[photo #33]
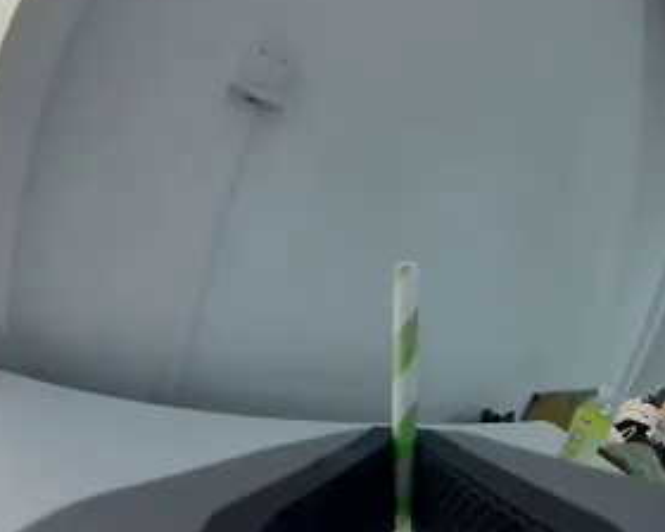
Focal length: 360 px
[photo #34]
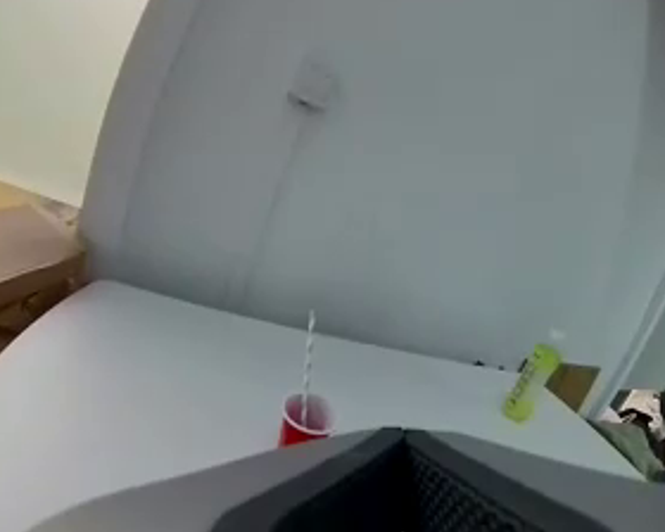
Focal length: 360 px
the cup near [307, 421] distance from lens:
17 inches
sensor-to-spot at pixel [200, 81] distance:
26 inches
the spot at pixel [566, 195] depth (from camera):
39 inches
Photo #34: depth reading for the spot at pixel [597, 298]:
48 inches
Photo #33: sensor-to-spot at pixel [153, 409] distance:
19 inches
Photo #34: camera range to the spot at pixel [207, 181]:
29 inches
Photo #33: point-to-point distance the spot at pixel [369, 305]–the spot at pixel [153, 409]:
16 inches
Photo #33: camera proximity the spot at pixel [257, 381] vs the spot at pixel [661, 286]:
the spot at pixel [257, 381]
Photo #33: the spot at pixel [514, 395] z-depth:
39 inches
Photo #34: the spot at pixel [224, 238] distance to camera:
30 inches
